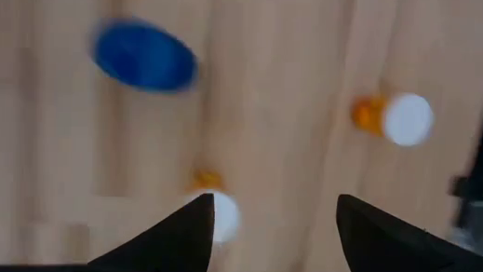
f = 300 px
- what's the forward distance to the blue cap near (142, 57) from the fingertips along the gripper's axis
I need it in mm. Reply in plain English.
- Along the tool axis, the blue cap near (142, 57) sits beyond the tool tip by 96 mm.
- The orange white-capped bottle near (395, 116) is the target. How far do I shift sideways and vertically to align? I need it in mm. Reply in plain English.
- Along its own axes, the gripper should go toward the orange white-capped bottle near (395, 116) by 112 mm right and 1 mm up.
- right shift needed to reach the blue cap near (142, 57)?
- no
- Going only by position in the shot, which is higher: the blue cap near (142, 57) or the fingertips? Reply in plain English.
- The blue cap near (142, 57) is higher in the shot.
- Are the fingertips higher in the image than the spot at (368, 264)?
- Yes.
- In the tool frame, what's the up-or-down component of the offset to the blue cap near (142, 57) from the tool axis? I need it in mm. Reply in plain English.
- Aligning the fingers with the blue cap near (142, 57), as seen in the wrist camera, takes a vertical move of 51 mm up.
